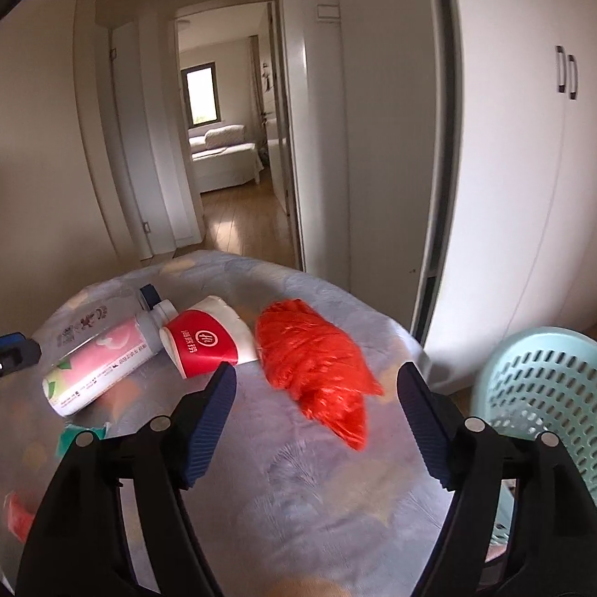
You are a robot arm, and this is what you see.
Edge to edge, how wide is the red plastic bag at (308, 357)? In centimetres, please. 6.0 cm
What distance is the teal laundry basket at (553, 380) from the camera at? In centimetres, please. 27.5 cm
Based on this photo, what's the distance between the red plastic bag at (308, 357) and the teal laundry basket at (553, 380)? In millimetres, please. 348 mm
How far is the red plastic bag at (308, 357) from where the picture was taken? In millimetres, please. 182 mm
